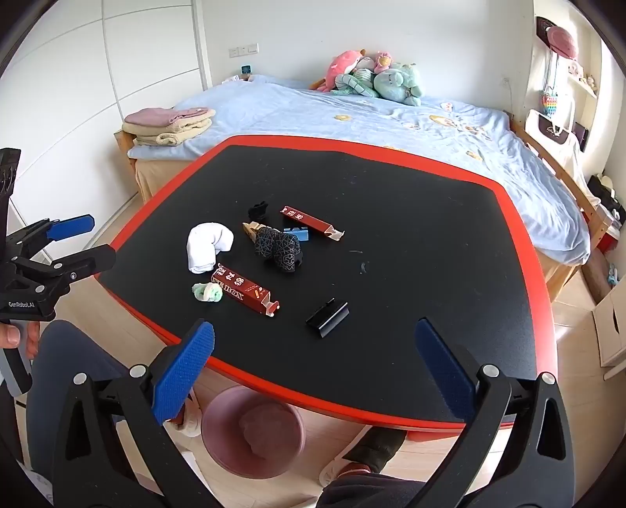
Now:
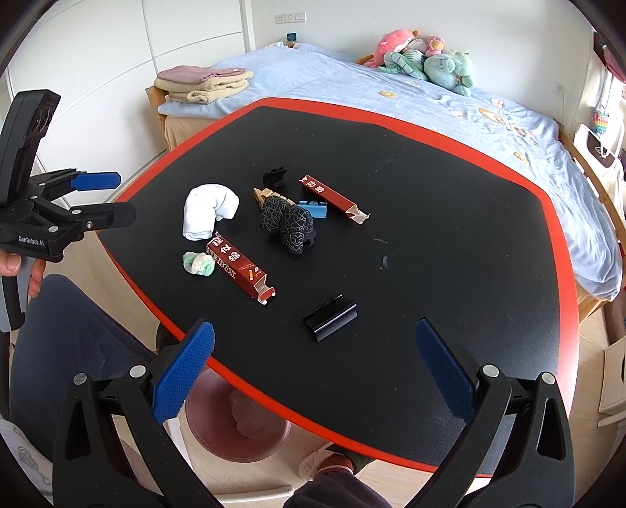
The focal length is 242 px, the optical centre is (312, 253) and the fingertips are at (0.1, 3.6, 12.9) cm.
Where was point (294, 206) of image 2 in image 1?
[282, 233]
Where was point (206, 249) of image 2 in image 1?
[212, 279]
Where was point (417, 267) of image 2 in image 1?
[391, 268]
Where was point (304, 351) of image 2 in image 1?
[310, 348]
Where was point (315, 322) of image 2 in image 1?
[316, 322]
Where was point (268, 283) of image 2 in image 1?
[272, 298]
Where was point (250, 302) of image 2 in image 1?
[258, 317]
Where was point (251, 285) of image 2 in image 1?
[258, 302]
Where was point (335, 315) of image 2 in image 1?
[331, 314]
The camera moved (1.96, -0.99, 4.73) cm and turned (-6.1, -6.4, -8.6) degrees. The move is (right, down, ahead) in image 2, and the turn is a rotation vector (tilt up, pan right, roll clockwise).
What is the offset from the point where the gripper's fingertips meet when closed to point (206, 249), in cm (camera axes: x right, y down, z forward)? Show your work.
In image 1: (212, 279)
Lens distortion: small
Corrected for the turn = (212, 279) rotated by (6.1, 6.4, 8.6) degrees = (242, 240)
Shift in x = 242 − 206 = 36 px
Pixels from centre = 242 − 312 = -70 px
Depth = (focal length × move right − pixels from centre × move ahead) / shift = (242 × 1.96 − (-70) × 4.73) / 36 = (474.32 − (-331.1)) / 36 = 805.42 / 36 = 22.4 cm
Right of the camera ≈ -10.5 cm
Down from the camera ≈ -0.4 cm
From the fingertips = (right, down, depth) − fingertips = (-10.5, -0.4, 22.4) − (0.1, 3.6, 12.9) = (-10.6, -4.0, 9.5) cm
Would closing now pinch that exact spot? no
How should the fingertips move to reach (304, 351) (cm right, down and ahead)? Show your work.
In image 1: (310, 348)
Lens distortion: small
Corrected for the turn = (310, 348) rotated by (6.1, 6.4, 8.6) degrees = (325, 320)
Shift in y = 320 − 351 = -31 px
Pixels from centre = 320 − 253 = 67 px
Depth = (focal length × move down − pixels from centre × move ahead) / shift = (242 × (-0.99) − 67 × 4.73) / (-31) = (-239.58 − 316.91) / (-31) = -556.49 / (-31) = 18.0 cm
Right of the camera ≈ -0.7 cm
Down from the camera ≈ 7.7 cm
From the fingertips = (right, down, depth) − fingertips = (-0.7, 7.7, 18.0) − (0.1, 3.6, 12.9) = (-0.8, 4.1, 5.1) cm
Would closing now pinch that exact spot? no
